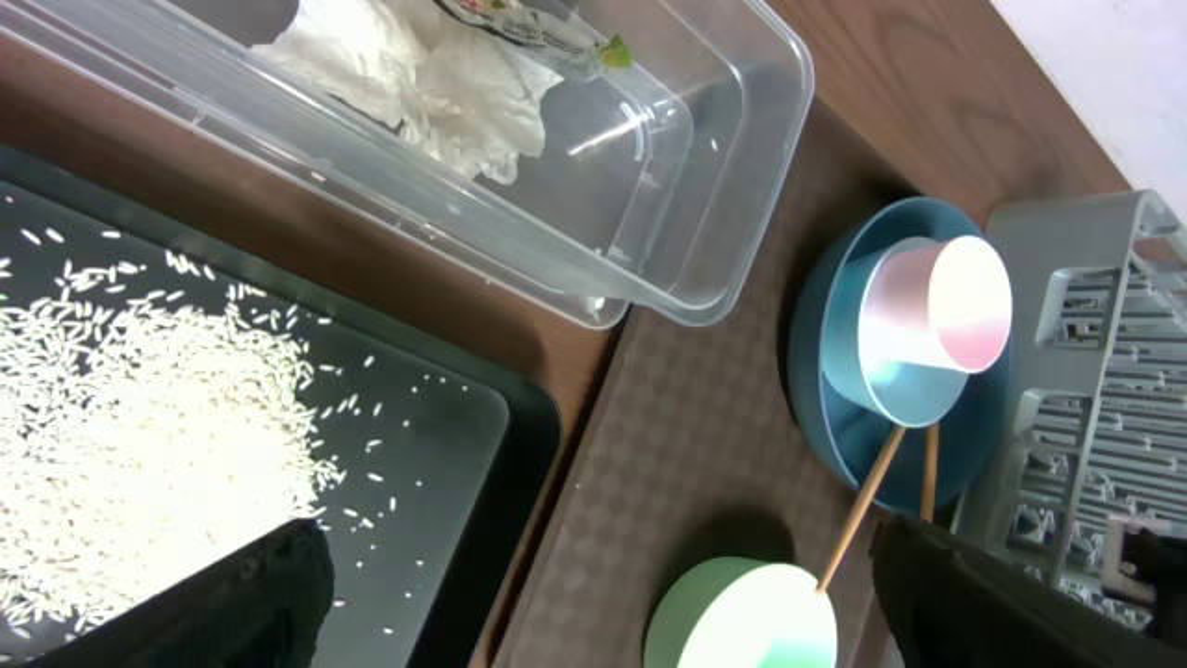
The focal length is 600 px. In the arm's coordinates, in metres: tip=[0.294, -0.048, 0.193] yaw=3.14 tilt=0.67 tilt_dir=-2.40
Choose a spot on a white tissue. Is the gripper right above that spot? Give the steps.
White tissue: at (418, 75)
Going straight down, the gripper lands at: (368, 401)
Error right in the image ≈ 0.012 m
Error up in the image ≈ 0.133 m
Image right, in the arm's axes = (cos(yaw), sin(yaw)) = (cos(3.14), sin(3.14)) = (-1.000, 0.002)
Image up, in the arm's axes = (-sin(yaw), cos(yaw)) = (-0.002, -1.000)
Move = error right * image right + error up * image up = 0.012 * (-1.000, 0.002) + 0.133 * (-0.002, -1.000) = (-0.012, -0.133) m
Goal = tip + move = (0.294, -0.048) + (-0.012, -0.133) = (0.282, -0.181) m
Distance to move = sqrt((-0.012)^2 + (-0.133)^2) = 0.134 m
Lined up (within 0.02 m)? 0.134 >= 0.02, so no
